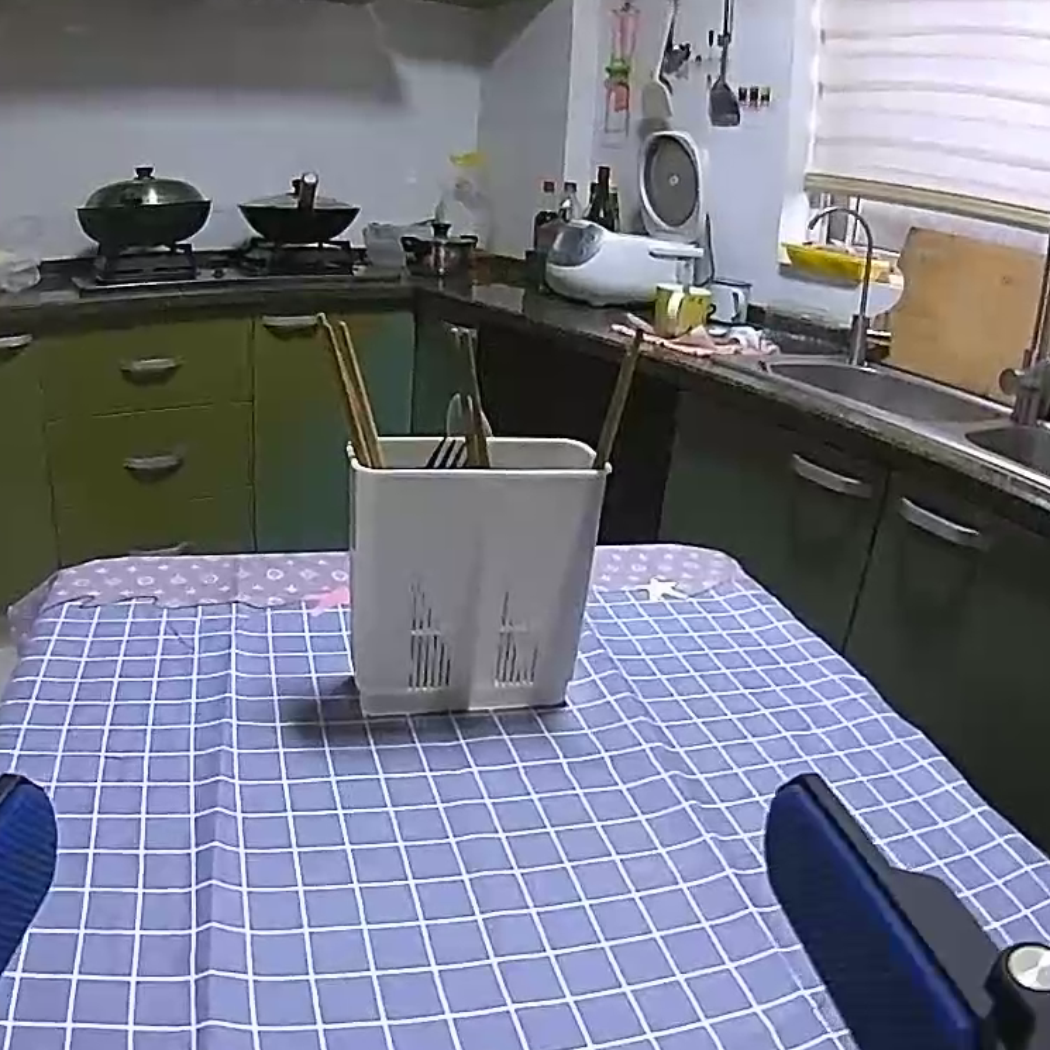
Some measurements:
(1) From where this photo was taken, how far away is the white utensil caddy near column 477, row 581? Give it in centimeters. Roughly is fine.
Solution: 49 centimeters
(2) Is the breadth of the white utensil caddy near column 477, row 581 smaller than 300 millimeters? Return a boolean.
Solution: True
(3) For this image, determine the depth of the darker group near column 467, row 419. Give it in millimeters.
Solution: 505 millimeters
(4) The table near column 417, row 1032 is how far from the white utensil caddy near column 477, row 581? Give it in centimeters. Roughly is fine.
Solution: 25 centimeters
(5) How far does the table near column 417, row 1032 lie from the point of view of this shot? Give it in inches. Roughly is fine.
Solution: 12 inches
